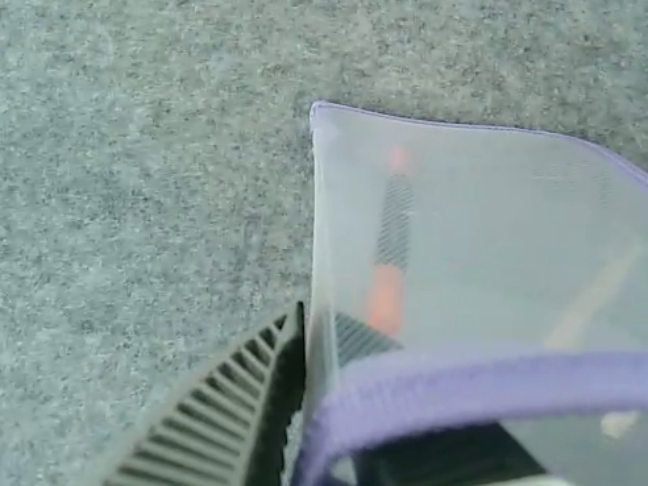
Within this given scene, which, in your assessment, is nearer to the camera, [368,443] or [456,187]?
[368,443]

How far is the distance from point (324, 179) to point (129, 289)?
0.102 m

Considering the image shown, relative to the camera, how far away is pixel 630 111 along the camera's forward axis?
28.0 cm

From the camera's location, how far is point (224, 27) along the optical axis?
300 millimetres

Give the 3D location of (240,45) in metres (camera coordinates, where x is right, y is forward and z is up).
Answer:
(-0.042, 0.298, 0.099)

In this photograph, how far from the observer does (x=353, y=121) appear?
286 mm

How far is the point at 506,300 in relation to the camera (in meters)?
0.240

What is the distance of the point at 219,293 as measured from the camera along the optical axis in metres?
0.276

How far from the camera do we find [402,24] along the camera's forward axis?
29.5cm

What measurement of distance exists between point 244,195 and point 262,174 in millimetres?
13

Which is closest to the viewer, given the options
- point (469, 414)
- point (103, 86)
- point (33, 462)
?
point (469, 414)

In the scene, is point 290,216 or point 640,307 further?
point 290,216

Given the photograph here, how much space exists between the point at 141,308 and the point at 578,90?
0.761 ft

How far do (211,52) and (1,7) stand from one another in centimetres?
11.2

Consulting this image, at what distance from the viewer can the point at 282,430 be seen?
0.345ft

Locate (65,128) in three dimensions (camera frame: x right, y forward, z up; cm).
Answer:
(-12.5, 29.5, 5.6)

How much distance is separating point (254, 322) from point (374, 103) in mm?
119

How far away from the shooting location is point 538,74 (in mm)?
286

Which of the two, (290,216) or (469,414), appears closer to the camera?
(469,414)

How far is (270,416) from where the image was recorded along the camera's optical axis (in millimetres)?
100

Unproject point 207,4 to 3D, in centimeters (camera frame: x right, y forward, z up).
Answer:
(-5.9, 30.3, 12.1)

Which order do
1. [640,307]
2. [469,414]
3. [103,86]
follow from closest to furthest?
[469,414] → [640,307] → [103,86]

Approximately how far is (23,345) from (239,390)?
0.214 m
